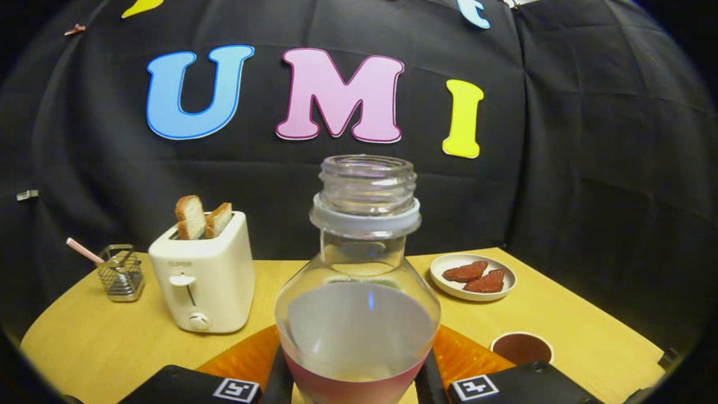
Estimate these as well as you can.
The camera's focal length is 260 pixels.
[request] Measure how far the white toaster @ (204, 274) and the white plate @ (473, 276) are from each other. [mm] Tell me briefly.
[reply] roughly 496 mm
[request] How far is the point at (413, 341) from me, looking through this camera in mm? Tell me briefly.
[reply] Approximately 78 mm.
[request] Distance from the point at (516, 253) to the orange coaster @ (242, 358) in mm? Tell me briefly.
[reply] approx 1174 mm
